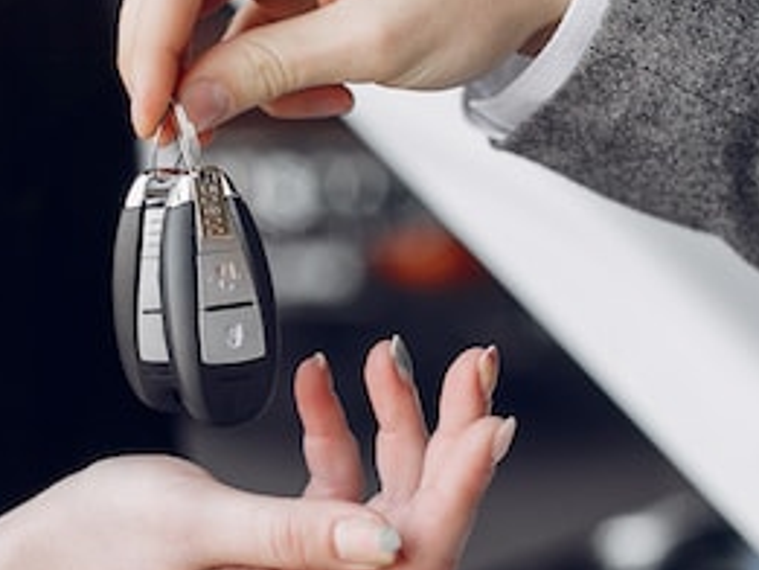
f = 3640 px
Looking through the camera, the car key fob at [193, 292] is about 94.8 cm away.
The length of the car key fob at [193, 292] is about 8.2 cm.
The real-world width of the car key fob at [193, 292] is close to 4.1 cm.
Taking depth into account, the white shirt cuff at [562, 47] and the car key fob at [193, 292] are 14.4 cm apart.
From the viewpoint of this photo, the white shirt cuff at [562, 47] is 102.0 cm away.
